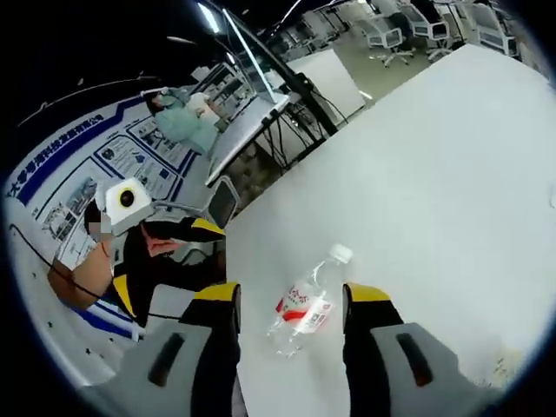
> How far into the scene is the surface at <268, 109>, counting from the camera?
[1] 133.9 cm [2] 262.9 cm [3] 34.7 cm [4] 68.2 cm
[3] 34.7 cm
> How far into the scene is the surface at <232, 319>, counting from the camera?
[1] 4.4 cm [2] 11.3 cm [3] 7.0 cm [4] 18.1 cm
[3] 7.0 cm
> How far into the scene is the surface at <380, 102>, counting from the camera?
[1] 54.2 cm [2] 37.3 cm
[2] 37.3 cm
